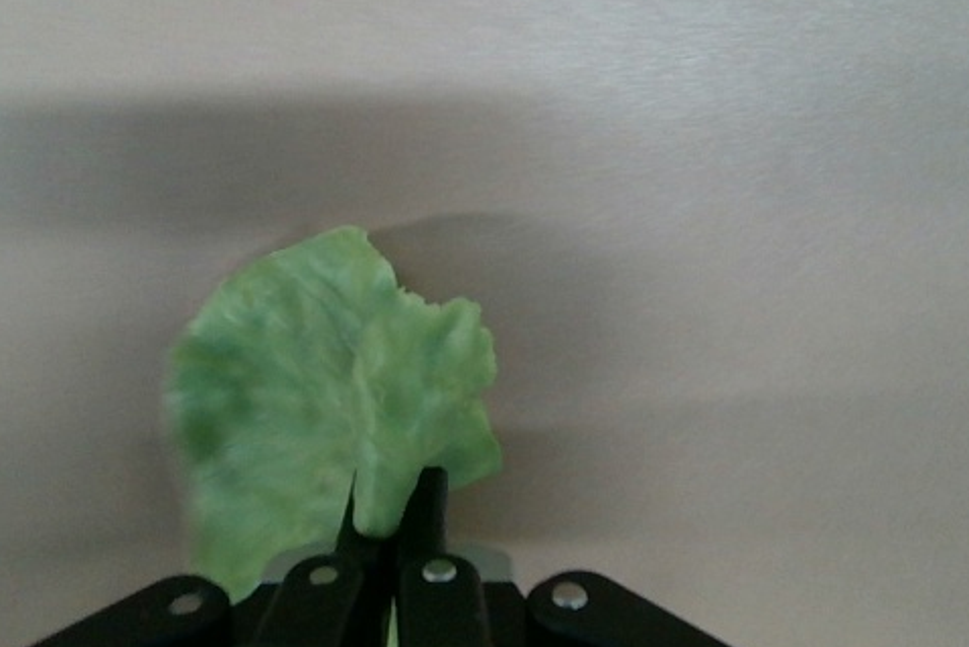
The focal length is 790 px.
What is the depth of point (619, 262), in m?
0.176
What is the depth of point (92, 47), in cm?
17.0
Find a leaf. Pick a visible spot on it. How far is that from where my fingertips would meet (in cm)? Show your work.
Where the fingertips would meet: at (401, 505), depth ~ 16.4 cm
Leaf: at (296, 410), depth ~ 17.1 cm
Forward = object depth - fingertip depth = 17.1 - 16.4 = 0.7 cm
Right of the fingertips ~ -2.3 cm
Down from the fingertips ~ -1.8 cm
Distance = sqrt(forward**2 + right**2 + down**2) = sqrt(0.7**2 + (-2.3)**2 + (-1.8)**2) = 3.0 cm
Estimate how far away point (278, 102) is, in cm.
17.1
